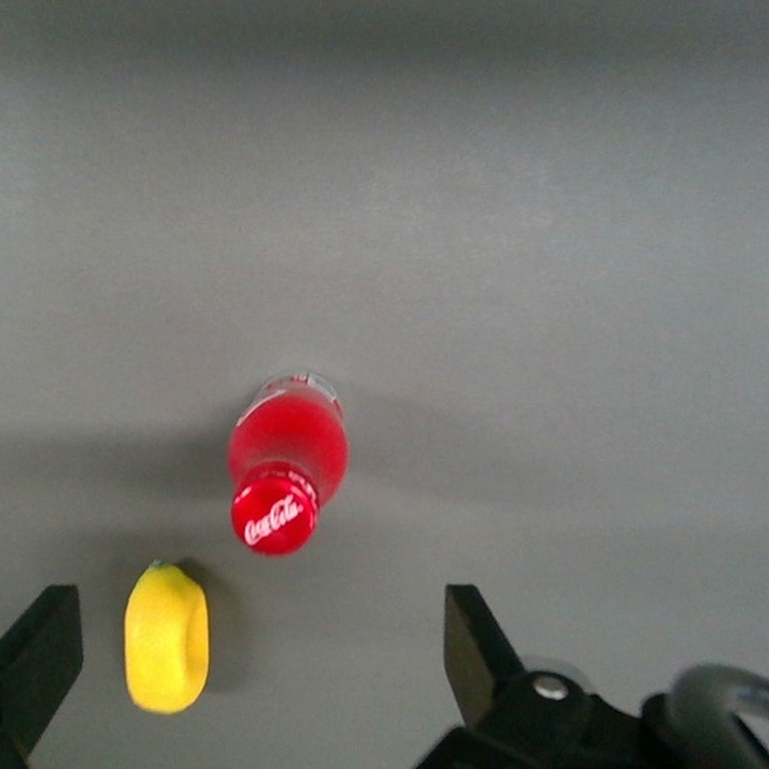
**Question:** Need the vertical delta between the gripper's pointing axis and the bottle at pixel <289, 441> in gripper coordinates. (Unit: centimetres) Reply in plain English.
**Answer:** 2.4 centimetres up relative to the gripper axis.

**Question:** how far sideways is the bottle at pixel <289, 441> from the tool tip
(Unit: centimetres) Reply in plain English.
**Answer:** 0.8 centimetres to the right or so.

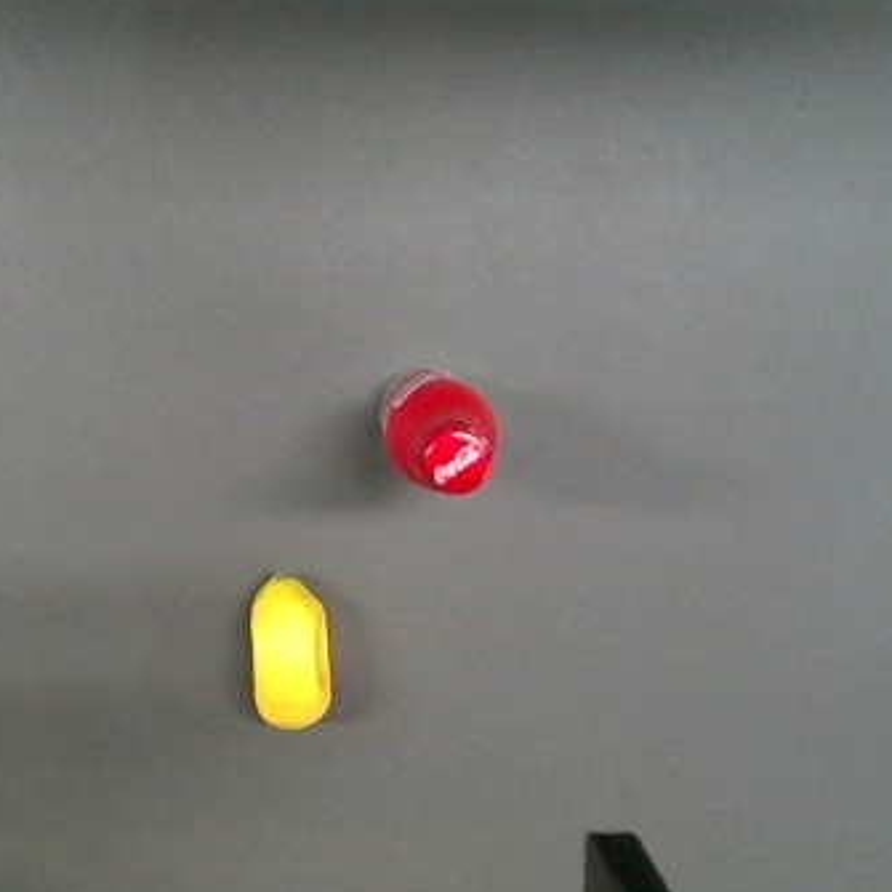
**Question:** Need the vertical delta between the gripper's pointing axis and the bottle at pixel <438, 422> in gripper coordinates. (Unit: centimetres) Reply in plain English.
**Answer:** 5.1 centimetres up relative to the gripper axis.

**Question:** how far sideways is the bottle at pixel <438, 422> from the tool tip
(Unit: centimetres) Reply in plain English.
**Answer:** 5.1 centimetres to the right or so.

